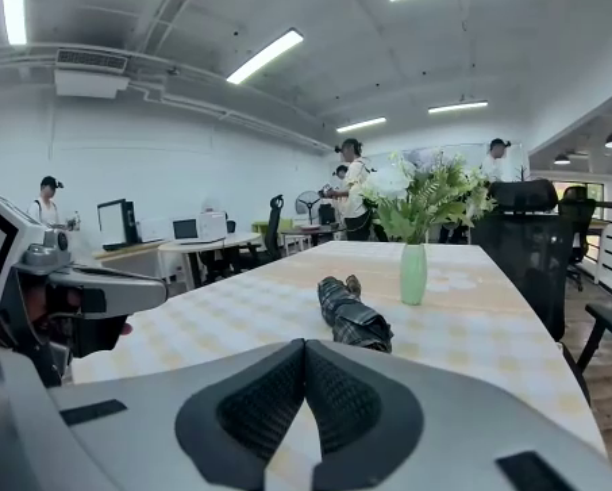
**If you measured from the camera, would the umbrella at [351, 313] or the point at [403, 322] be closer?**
the umbrella at [351, 313]

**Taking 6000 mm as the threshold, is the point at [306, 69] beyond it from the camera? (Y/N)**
N

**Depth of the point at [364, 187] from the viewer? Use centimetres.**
37.7 cm

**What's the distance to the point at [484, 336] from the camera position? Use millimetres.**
266 mm

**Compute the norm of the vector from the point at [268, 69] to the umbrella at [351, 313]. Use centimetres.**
488.1 cm

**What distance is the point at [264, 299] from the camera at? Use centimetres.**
49.6 cm

